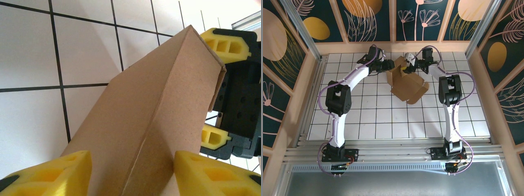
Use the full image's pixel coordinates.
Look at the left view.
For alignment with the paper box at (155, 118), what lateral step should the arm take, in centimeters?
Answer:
1.3 cm right.
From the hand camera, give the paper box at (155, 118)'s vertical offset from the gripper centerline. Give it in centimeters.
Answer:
2.3 cm up.
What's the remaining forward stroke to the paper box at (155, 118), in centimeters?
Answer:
Approx. 0.7 cm.
